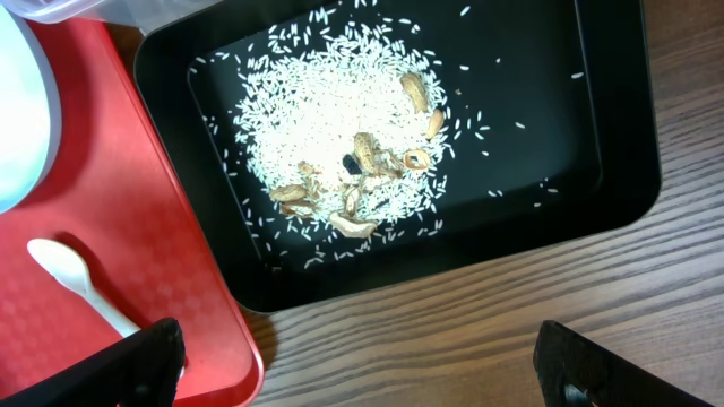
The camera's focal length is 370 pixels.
1. What would it take, sideways and vertically, for the arm to point at the black tray @ (582, 153) in m?
0.144 right, then 0.002 up
2. Q: how far are the fingertips from the red tray @ (106, 205) in m?
0.269
3. Is the white utensil handle @ (121, 323) less than 0.4 m from the gripper's fingertips? Reply YES or NO.
YES
4. In the approach direction, what's the distance between the fingertips and the black tray @ (582, 153) in m?
0.158
